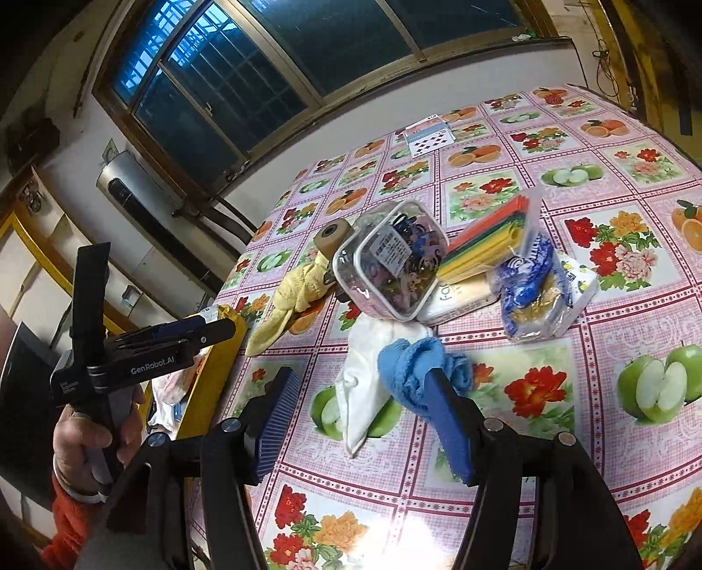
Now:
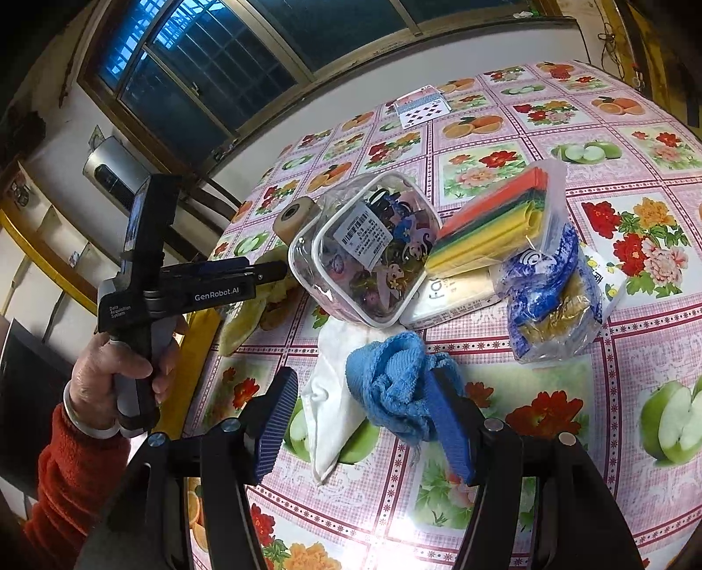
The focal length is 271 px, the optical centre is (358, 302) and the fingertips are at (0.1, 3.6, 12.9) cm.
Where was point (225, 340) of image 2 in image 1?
[252, 345]
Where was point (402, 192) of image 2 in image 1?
[418, 216]
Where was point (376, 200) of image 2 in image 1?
[398, 222]
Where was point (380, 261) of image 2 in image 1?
[402, 269]
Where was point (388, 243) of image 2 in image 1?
[408, 256]
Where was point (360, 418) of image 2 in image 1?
[386, 397]
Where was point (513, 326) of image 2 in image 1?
[504, 314]
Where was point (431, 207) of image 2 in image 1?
[440, 228]
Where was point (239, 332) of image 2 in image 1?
[265, 338]
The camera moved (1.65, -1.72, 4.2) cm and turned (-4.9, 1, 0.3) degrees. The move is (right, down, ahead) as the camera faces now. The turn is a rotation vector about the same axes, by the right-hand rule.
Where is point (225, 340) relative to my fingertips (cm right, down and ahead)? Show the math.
Same point in image 1: (252, 345)
Lens distortion: too large to triangulate
Depth ≈ 27.8 cm
Right of the camera ≈ -15.0 cm
Down from the camera ≈ 4.4 cm
Offset = (right, down, depth) − fingertips = (-15.0, 4.4, 27.8) − (0.1, 3.6, 12.9) = (-15.1, 0.8, 14.9) cm
Between the fingers? no
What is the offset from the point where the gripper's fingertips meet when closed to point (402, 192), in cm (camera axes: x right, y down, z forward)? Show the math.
Same point in image 1: (418, 216)
Lens distortion: too large to triangulate
Depth ≈ 15.9 cm
Right of the camera ≈ 2.8 cm
Down from the camera ≈ -6.9 cm
Offset = (right, down, depth) − fingertips = (2.8, -6.9, 15.9) − (0.1, 3.6, 12.9) = (2.7, -10.5, 3.0) cm
Between the fingers? no
